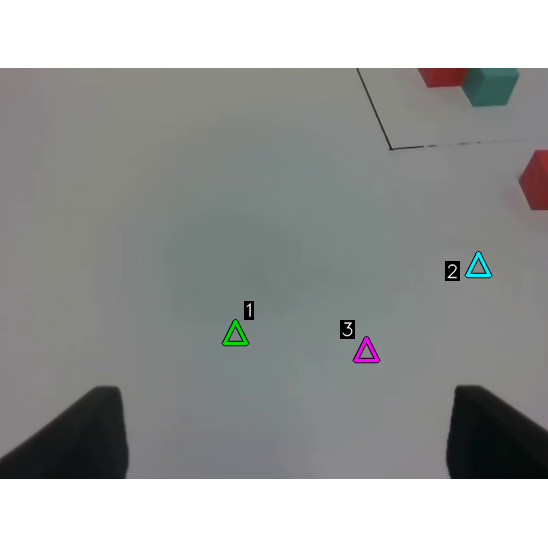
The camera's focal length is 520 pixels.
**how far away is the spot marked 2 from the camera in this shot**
Depth: 0.436 meters.

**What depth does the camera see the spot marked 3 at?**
Roughly 0.383 meters from the viewpoint.

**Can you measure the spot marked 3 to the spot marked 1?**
About 0.098 meters.

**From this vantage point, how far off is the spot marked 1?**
0.387 meters from the camera.

